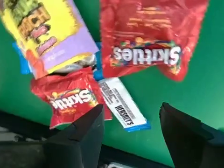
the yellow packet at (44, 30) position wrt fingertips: Left: 7cm; up: 5cm; forward: 4cm.
